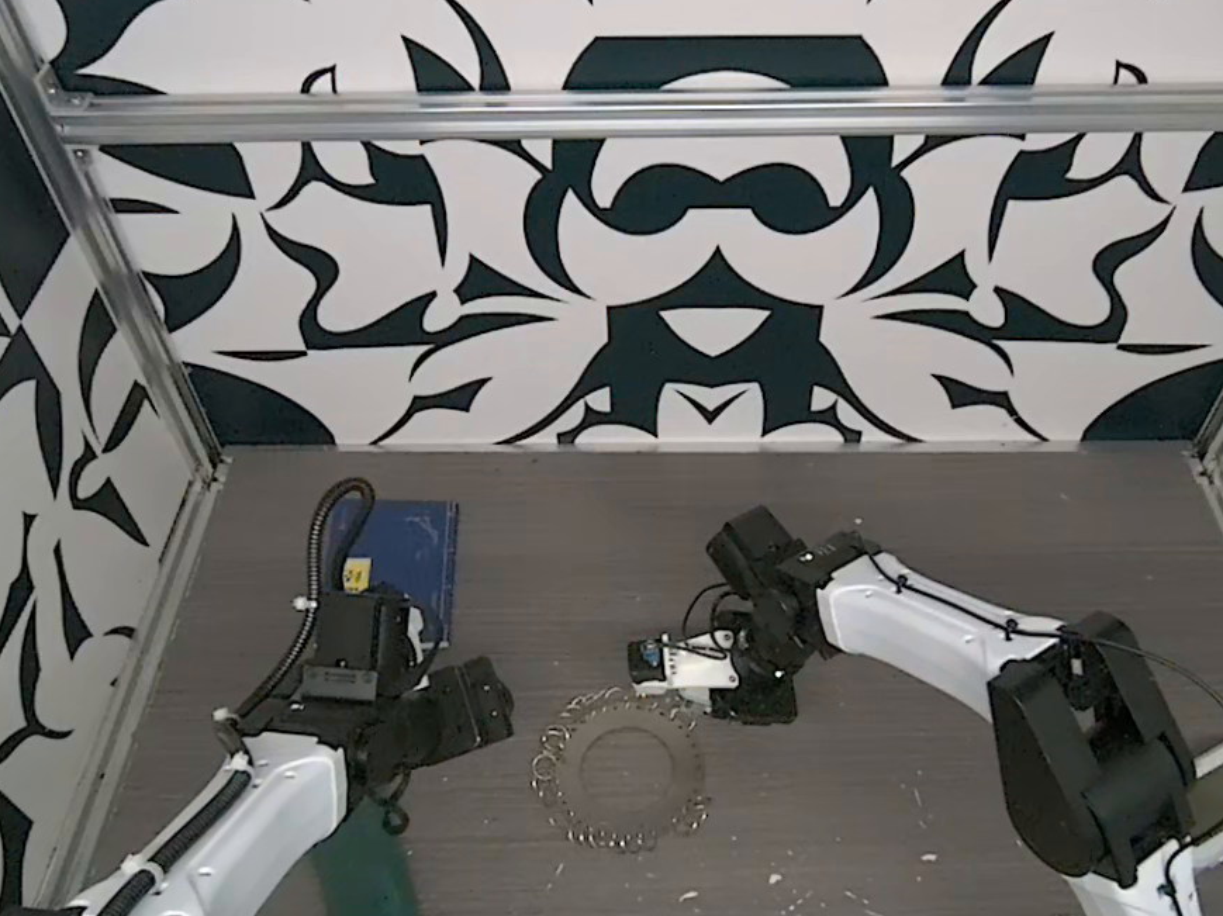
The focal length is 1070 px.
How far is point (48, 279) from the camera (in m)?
0.972
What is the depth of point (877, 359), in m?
1.181
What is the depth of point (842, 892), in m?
0.905
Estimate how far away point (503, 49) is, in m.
0.915
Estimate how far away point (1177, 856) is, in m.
0.605
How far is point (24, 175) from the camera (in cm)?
95.9
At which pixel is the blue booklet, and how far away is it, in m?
(410, 541), 1.127 m
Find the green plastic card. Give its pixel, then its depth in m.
(366, 870), 0.901 m
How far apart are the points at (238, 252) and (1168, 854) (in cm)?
97.3
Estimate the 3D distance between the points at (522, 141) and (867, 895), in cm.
74.4
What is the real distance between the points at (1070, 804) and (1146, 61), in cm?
70.0
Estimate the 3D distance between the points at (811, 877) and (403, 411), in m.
0.692
